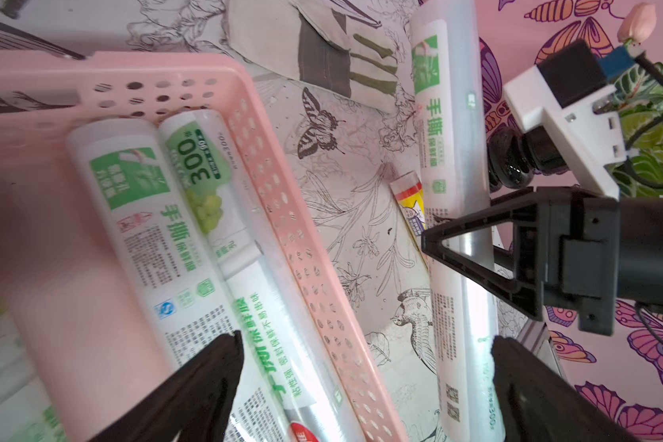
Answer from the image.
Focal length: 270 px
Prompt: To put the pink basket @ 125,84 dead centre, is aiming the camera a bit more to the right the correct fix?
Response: No.

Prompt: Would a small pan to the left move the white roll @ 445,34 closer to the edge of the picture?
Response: Yes.

